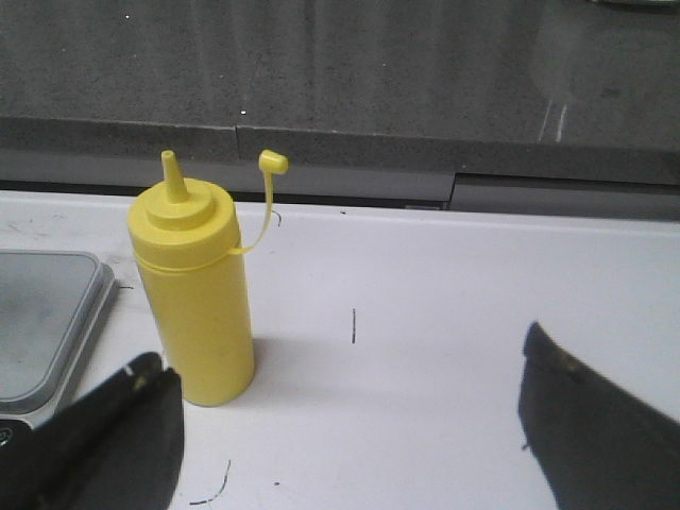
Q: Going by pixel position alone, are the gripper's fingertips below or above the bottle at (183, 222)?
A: below
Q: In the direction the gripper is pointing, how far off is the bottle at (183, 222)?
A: 17.3 cm
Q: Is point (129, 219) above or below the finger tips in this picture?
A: above
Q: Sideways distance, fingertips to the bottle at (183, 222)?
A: left 8.8 cm
